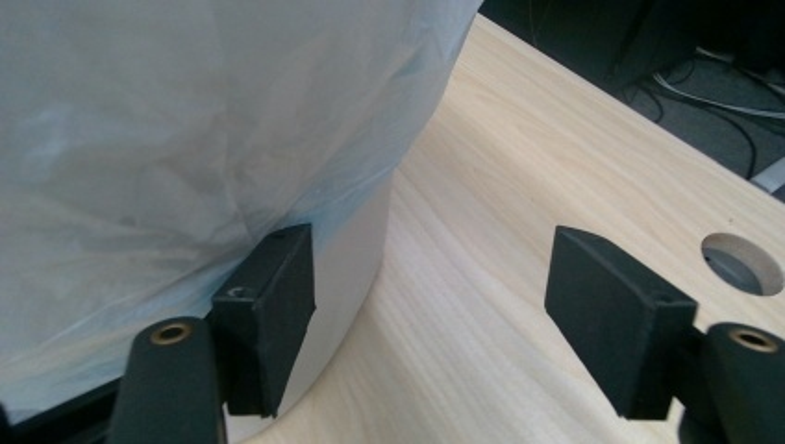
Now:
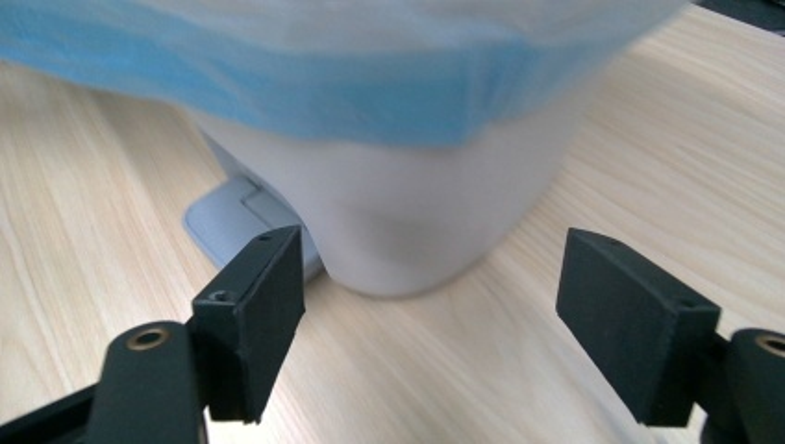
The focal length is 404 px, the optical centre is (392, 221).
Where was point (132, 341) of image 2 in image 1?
on the gripper
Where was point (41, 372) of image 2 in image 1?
out of view
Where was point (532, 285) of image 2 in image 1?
[396, 398]
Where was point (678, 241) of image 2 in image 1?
[550, 366]
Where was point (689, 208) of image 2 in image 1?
hidden
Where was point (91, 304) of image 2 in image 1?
out of view
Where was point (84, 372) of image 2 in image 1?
out of view
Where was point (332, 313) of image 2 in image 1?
hidden
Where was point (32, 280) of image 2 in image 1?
out of view
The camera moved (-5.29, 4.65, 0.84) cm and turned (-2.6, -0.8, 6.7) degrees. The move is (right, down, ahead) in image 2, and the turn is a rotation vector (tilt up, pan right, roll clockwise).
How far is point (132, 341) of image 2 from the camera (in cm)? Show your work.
Match in image 1: it moves with the camera, so can't triangulate
Estimated depth ≈ 6.3 cm
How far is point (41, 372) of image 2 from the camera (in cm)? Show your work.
Match in image 1: out of view, so can't triangulate
Estimated depth ≈ 17.6 cm
